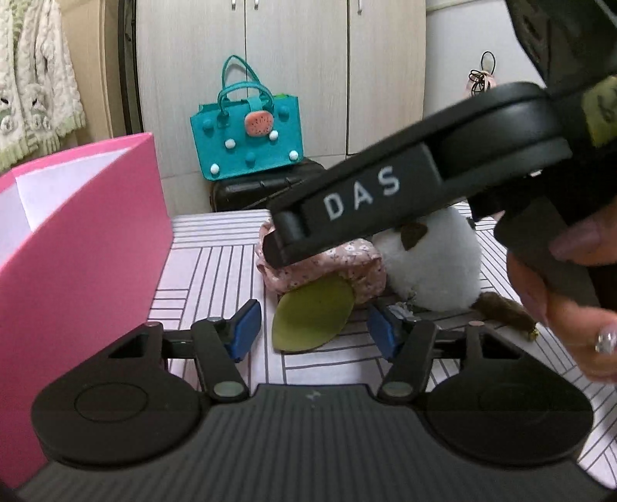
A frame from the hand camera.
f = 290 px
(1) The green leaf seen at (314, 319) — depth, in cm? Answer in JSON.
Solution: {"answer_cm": 16.1}
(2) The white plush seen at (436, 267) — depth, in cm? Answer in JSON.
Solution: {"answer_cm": 16.6}
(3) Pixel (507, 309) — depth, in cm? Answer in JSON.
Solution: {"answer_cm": 17.4}
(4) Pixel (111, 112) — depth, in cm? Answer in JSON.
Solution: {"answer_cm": 79.5}
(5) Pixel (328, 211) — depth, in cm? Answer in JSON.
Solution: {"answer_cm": 7.0}
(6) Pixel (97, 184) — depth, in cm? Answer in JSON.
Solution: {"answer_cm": 12.4}
